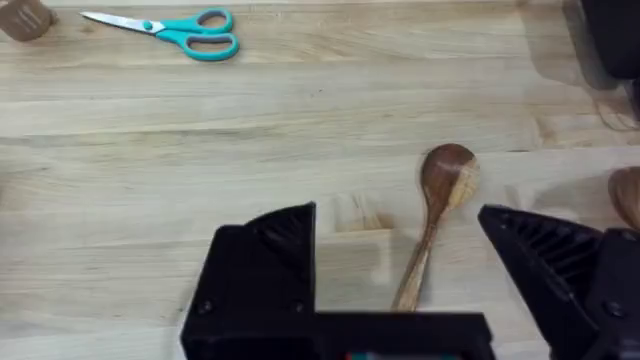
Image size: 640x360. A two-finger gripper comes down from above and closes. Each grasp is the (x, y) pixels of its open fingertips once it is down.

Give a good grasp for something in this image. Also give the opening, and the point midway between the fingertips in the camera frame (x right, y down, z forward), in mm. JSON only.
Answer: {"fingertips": [[416, 187], [480, 166]], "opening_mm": 90, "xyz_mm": [164, -8, 452]}

